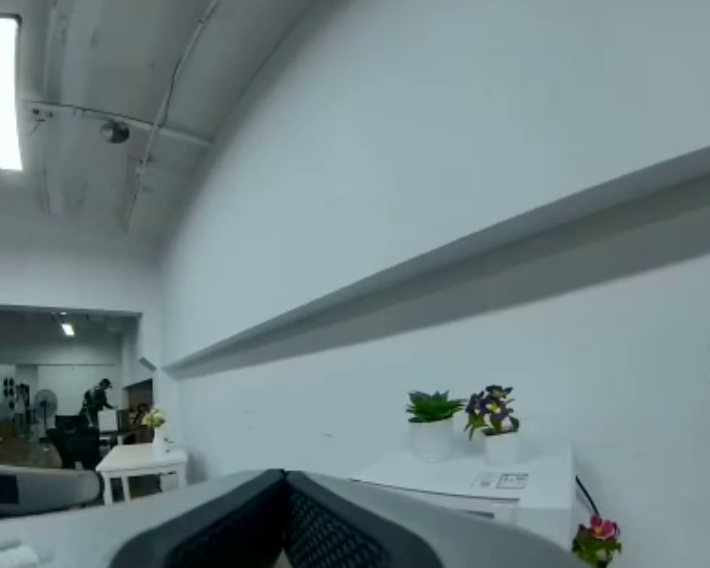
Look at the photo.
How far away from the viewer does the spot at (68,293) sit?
6.9ft
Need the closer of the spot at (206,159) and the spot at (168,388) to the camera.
the spot at (206,159)
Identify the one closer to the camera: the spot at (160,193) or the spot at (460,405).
the spot at (460,405)
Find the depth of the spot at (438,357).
2.6ft
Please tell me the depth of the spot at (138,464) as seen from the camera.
4.1ft
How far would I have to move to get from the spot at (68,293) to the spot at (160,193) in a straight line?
5.1ft
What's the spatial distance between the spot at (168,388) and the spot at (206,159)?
8.3ft
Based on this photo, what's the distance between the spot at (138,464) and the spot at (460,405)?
6.7ft
